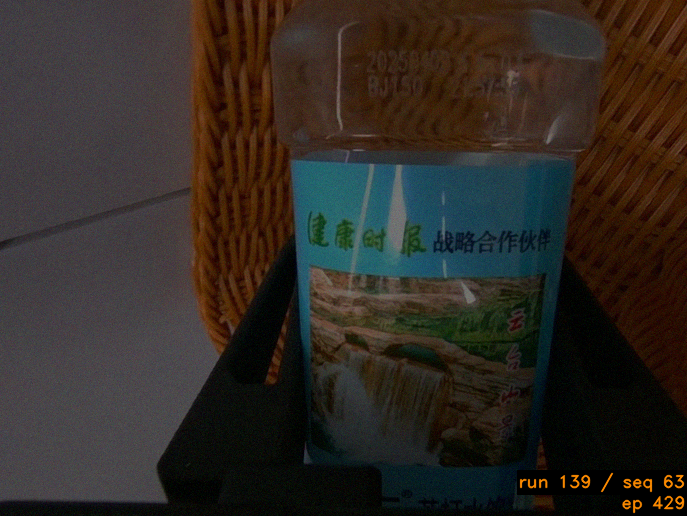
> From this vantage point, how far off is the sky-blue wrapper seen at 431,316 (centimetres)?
8.0
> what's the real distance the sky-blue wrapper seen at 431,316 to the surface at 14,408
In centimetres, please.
21.9
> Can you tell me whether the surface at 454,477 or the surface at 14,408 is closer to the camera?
surface at 454,477
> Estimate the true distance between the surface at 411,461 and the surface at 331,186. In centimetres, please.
5.3
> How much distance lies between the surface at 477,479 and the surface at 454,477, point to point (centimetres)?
0.5
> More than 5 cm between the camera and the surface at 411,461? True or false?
true
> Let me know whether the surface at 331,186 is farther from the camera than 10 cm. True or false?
false
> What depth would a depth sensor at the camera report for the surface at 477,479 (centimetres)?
8.7
